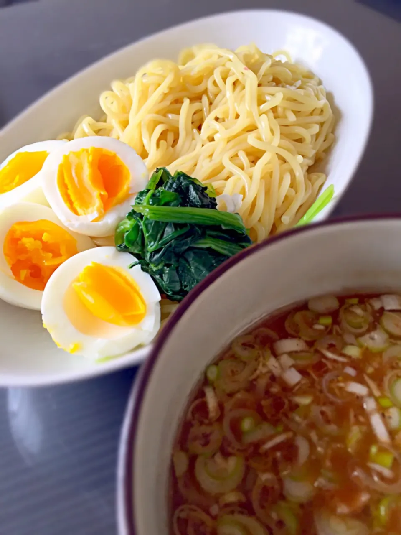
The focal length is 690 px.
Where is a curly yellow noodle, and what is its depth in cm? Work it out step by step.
Pixel: (226, 127)
Edge pixels: (102, 93), (322, 157)
Size in the image = sqrt((322 - 102)^2 + (157 - 93)^2) = 229 px
Real size ≈ 10.8 cm
Distance = focal length * real size / size in the image = 690 * 10.8 / 229 = 32.5 cm
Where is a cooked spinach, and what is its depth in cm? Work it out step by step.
Pixel: (179, 233)
Edge pixels: (135, 202), (223, 261)
Size in the image = sqrt((223 - 135)^2 + (261 - 202)^2) = 106 px
Real size ≈ 4.2 cm
Distance = focal length * real size / size in the image = 690 * 4.2 / 106 = 27.3 cm
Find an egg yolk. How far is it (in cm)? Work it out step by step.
Pixel: (36, 250)
Edge pixels: (11, 269), (66, 230)
Size in the image = sqrt((66 - 11)^2 + (269 - 230)^2) = 67 px
Real size ≈ 2.8 cm
Distance = focal length * real size / size in the image = 690 * 2.8 / 67 = 28.8 cm
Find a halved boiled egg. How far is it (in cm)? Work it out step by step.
Pixel: (100, 304)
Edge pixels: (41, 303), (159, 305)
Size in the image = sqrt((159 - 41)^2 + (305 - 303)^2) = 118 px
Real size ≈ 4.5 cm
Distance = focal length * real size / size in the image = 690 * 4.5 / 118 = 26.3 cm
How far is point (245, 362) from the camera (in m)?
0.20
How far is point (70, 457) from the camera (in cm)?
24.3
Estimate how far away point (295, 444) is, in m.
0.19
